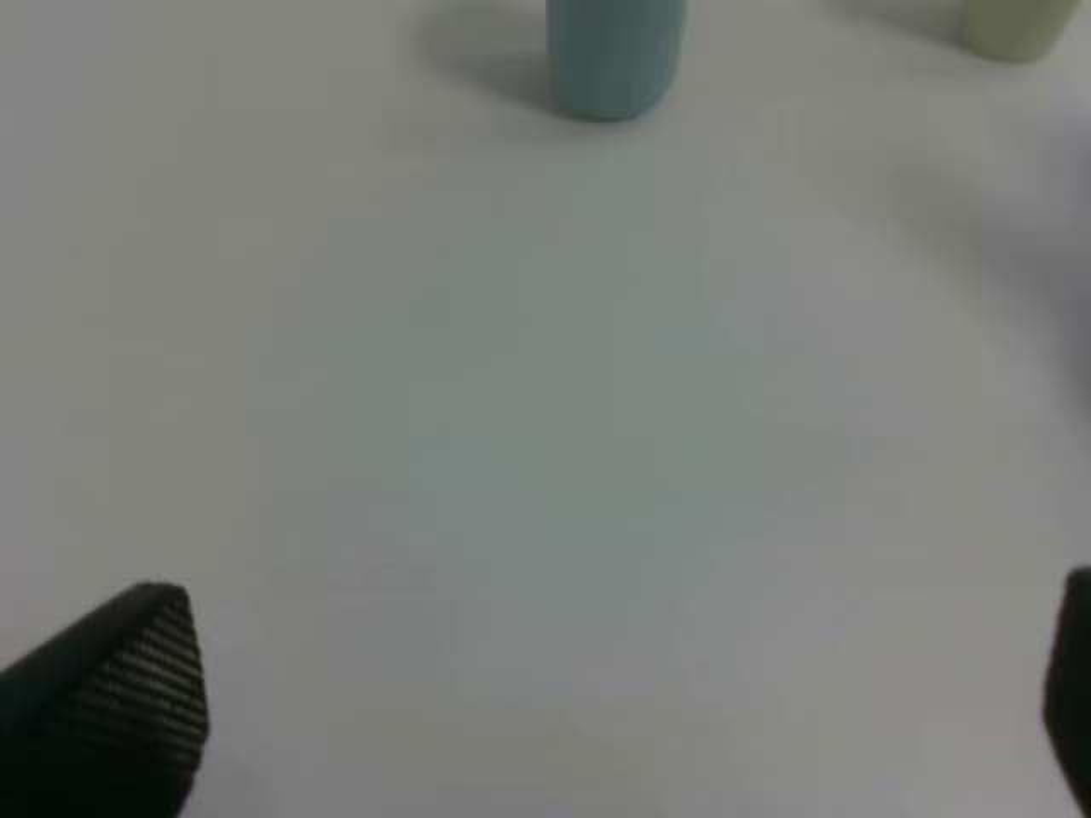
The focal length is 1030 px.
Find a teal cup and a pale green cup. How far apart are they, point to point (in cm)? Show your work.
Teal cup: at (614, 51), depth ≈ 44.2 cm
Pale green cup: at (1023, 26), depth ≈ 48.5 cm
Offset in the image plane ≈ 19.4 cm
Depth offset = 48.5 − 44.2 = 4.3 cm
Straight-line distance = √(offset in the image plane² + depth offset²) = √(19.4² + 4.3²) = 19.9 cm
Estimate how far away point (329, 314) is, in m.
0.410
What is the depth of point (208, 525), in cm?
35.0
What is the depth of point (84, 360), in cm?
39.7
